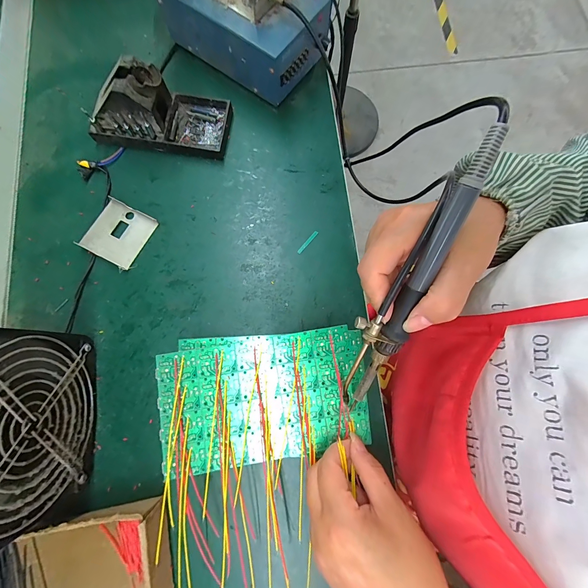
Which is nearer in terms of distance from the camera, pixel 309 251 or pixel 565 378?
pixel 565 378

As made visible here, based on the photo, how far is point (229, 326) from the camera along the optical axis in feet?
1.051

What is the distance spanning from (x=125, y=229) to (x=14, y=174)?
16.9 centimetres

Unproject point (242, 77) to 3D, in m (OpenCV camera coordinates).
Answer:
(-0.067, -0.285, 0.373)

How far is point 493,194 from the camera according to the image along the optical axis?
20.1cm

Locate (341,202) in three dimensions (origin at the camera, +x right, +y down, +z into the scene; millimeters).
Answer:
(59, -114, 355)

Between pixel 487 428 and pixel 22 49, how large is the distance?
71.1 cm

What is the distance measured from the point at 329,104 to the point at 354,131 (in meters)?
1.044

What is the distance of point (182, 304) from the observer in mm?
324

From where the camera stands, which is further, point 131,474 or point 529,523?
point 131,474

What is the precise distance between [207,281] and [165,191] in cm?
13.1

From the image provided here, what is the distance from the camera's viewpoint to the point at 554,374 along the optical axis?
0.180m

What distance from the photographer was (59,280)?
1.073ft

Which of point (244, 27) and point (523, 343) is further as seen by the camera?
point (244, 27)

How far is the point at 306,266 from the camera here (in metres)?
0.335

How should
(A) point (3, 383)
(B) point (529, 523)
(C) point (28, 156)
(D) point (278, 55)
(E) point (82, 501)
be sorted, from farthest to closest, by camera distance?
(C) point (28, 156) > (D) point (278, 55) > (E) point (82, 501) > (A) point (3, 383) > (B) point (529, 523)

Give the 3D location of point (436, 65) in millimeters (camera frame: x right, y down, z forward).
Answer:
(748, -1205, 1491)

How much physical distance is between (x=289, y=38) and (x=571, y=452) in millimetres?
451

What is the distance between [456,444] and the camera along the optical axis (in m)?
0.186

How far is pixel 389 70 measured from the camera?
1.517m

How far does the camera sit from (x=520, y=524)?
6.85 inches

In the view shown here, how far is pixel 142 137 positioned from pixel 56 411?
0.314 m

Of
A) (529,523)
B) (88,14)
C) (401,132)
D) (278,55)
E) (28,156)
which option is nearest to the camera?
(529,523)
